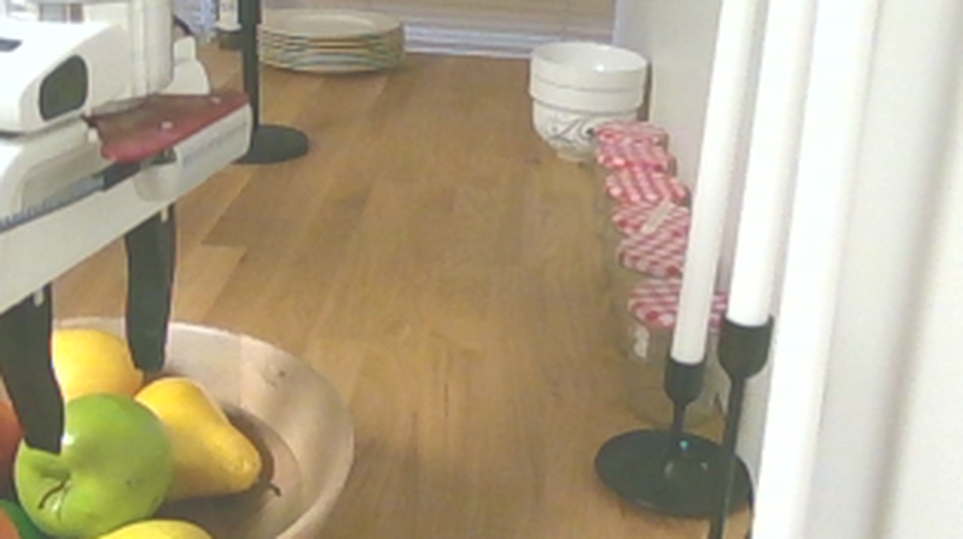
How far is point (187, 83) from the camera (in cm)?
61.6
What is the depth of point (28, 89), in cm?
47.6
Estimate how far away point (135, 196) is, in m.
0.587
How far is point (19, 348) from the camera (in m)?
0.547
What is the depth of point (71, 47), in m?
0.498
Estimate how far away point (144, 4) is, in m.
0.522
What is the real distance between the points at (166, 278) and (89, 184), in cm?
10.7
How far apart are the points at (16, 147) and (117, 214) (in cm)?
9.7
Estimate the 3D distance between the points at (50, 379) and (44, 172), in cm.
10.4
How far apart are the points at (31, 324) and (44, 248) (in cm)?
3.8
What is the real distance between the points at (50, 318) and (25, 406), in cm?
4.9
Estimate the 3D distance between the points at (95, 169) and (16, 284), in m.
0.068
